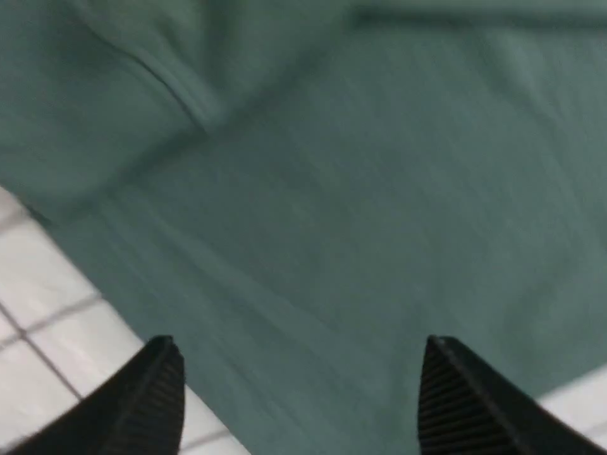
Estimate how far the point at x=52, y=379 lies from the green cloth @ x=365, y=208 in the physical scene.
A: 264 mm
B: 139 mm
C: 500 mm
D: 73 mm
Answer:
B
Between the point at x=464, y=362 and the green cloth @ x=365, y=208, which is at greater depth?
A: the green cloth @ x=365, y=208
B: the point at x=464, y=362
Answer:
A
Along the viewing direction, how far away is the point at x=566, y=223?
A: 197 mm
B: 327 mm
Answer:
A
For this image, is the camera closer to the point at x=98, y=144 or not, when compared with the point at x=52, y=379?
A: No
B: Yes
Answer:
B
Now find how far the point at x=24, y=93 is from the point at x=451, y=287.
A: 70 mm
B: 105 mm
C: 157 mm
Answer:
C
